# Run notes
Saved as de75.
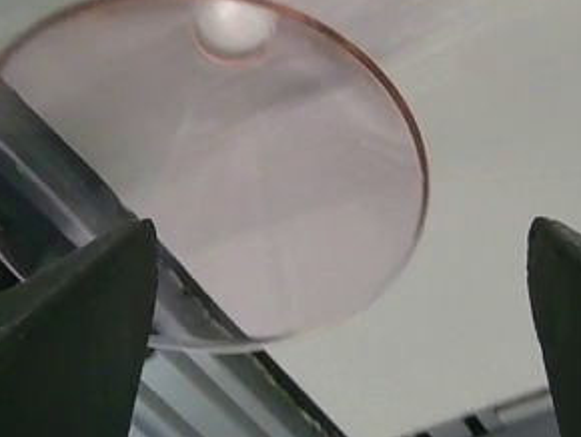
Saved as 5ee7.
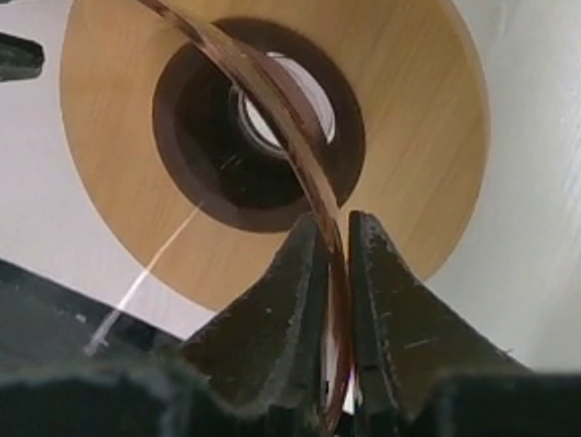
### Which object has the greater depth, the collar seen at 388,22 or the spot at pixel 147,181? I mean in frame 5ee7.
spot at pixel 147,181

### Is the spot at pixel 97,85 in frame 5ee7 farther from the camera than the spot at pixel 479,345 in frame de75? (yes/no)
No.

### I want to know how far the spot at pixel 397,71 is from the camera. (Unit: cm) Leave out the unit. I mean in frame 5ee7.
18.6

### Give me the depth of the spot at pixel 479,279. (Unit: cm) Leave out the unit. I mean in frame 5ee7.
36.6

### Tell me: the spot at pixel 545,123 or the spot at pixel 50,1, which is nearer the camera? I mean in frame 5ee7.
spot at pixel 50,1

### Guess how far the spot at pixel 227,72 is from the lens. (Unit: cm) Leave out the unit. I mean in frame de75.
29.3

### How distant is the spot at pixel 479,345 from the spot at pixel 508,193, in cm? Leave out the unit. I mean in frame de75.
9.5

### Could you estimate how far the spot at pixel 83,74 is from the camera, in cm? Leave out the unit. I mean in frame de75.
29.4

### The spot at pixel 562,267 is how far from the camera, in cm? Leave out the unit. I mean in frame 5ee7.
34.9

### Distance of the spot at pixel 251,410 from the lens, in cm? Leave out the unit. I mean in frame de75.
41.3

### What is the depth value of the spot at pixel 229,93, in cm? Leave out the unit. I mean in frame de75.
29.8

